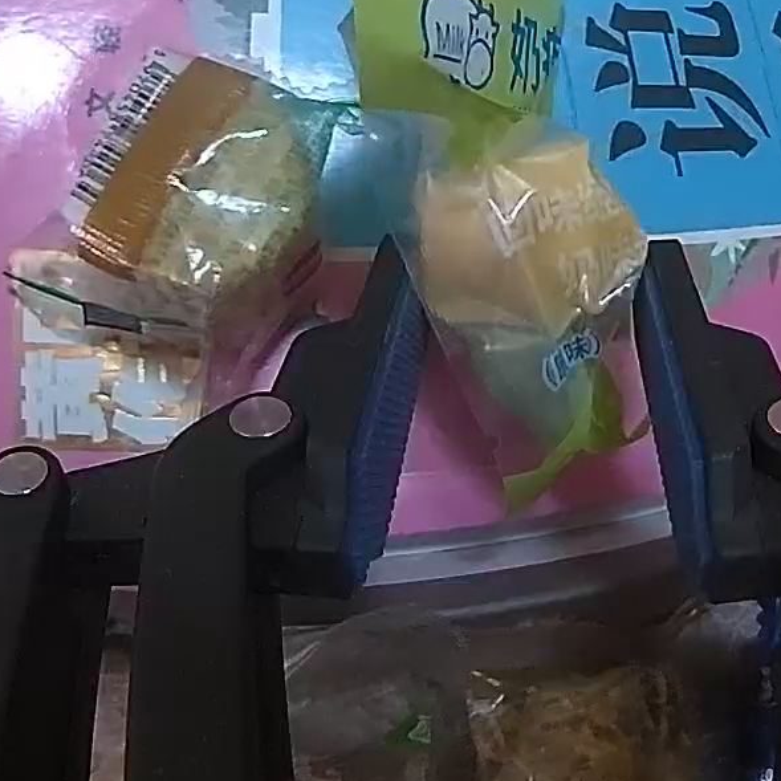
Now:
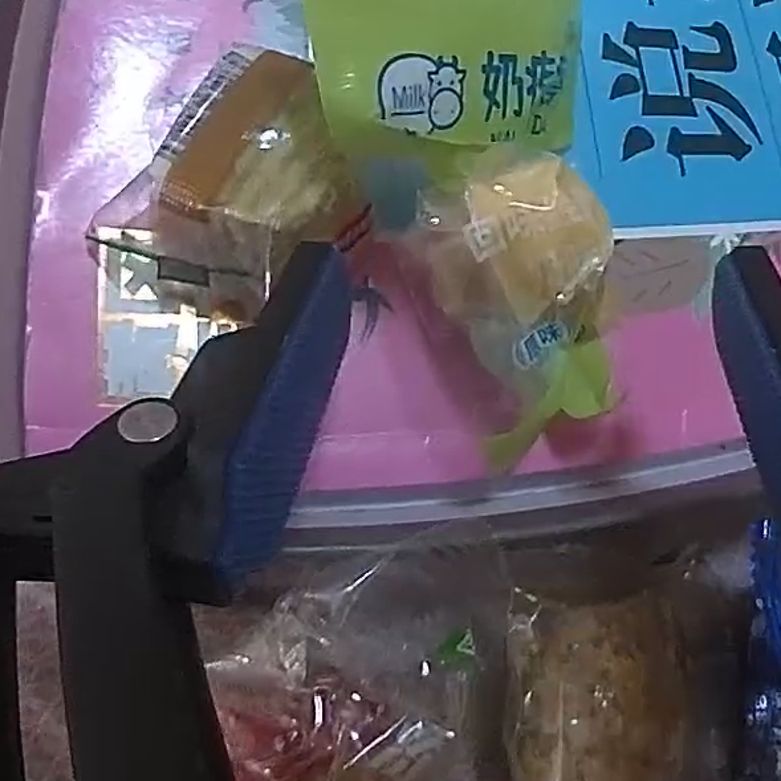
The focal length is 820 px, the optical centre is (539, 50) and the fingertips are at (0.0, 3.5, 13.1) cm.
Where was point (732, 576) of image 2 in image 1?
[736, 634]
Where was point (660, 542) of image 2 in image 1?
[655, 600]
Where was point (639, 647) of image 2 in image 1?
[623, 729]
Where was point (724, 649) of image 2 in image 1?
[724, 720]
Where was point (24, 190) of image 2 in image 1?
out of view
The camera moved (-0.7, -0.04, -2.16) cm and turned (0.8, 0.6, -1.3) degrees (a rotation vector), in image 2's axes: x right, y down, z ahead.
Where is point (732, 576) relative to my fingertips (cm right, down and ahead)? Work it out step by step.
In image 1: (736, 634)
Lens distortion: too large to triangulate
Depth ≈ 12.3 cm
Right of the camera ≈ 3.5 cm
Down from the camera ≈ 9.5 cm
From the fingertips = (right, down, depth) − fingertips = (3.5, 9.5, 12.3) − (0.0, 3.5, 13.1) = (3.5, 6.0, -0.8) cm
Would closing now pinch that exact spot? no
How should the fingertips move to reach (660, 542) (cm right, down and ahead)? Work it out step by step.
In image 1: (655, 600)
Lens distortion: too large to triangulate
Depth ≈ 12.0 cm
Right of the camera ≈ 2.1 cm
Down from the camera ≈ 8.4 cm
From the fingertips = (right, down, depth) − fingertips = (2.1, 8.4, 12.0) − (0.0, 3.5, 13.1) = (2.1, 4.9, -1.1) cm
Would closing now pinch that exact spot? no
